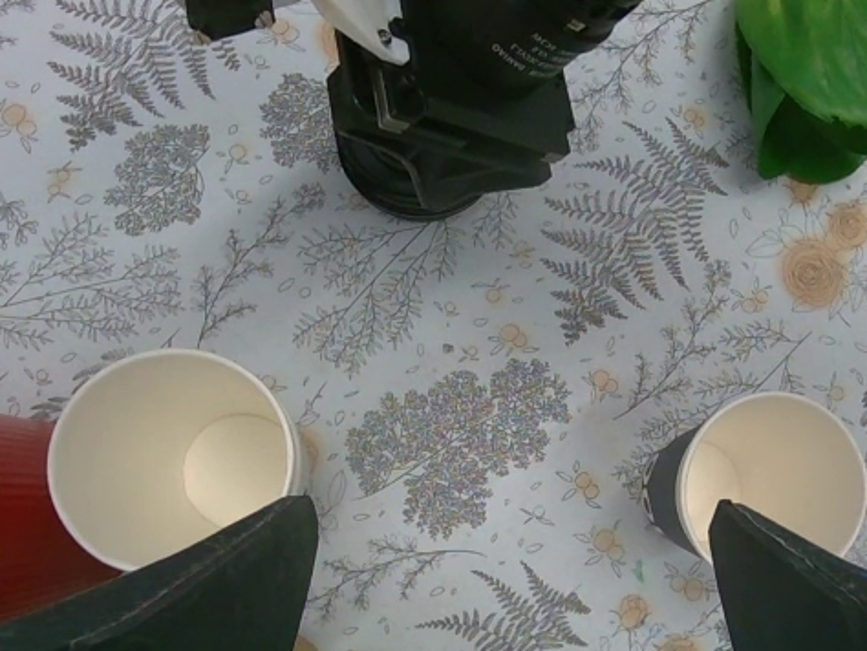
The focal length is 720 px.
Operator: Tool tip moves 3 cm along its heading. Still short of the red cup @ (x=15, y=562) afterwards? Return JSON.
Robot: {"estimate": true}
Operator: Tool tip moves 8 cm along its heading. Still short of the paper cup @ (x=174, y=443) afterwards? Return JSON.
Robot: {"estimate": true}
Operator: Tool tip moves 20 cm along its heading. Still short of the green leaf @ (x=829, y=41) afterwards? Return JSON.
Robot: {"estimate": true}
